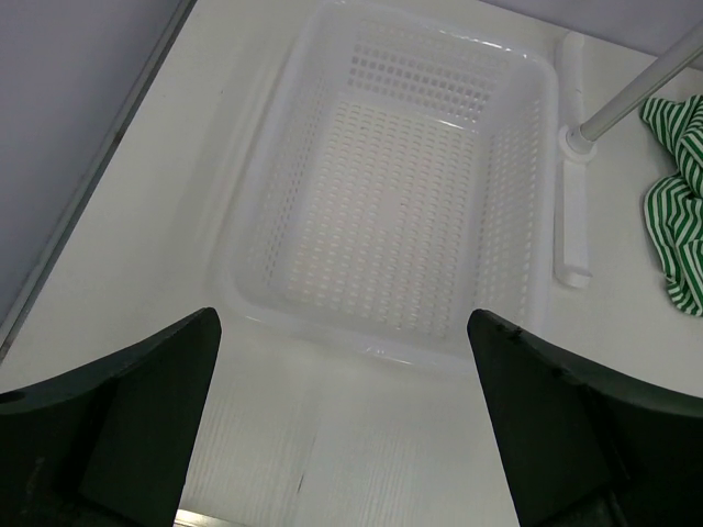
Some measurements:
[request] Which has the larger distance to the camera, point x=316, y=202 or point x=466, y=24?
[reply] Point x=466, y=24.
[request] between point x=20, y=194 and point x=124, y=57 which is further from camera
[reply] Point x=124, y=57.
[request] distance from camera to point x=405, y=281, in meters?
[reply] Around 0.44 meters.
